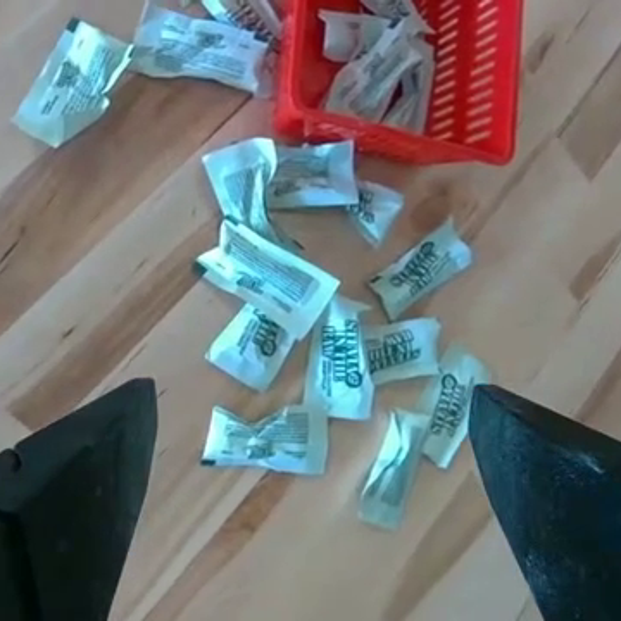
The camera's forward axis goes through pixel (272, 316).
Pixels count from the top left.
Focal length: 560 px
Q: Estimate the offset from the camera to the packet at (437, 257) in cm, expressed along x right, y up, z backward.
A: (9.0, 3.1, -30.5)
